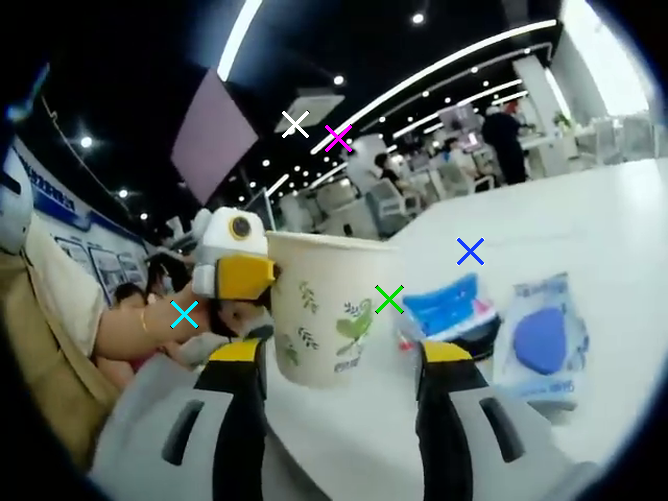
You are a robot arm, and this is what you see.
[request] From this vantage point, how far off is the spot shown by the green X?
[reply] 0.47 metres.
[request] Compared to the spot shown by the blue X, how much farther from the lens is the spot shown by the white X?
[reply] 2.75 metres.
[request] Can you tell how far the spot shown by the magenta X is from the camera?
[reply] 4.85 metres.
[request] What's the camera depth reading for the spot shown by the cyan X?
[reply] 0.19 metres.
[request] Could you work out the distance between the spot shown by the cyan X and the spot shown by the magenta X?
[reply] 5.36 metres.
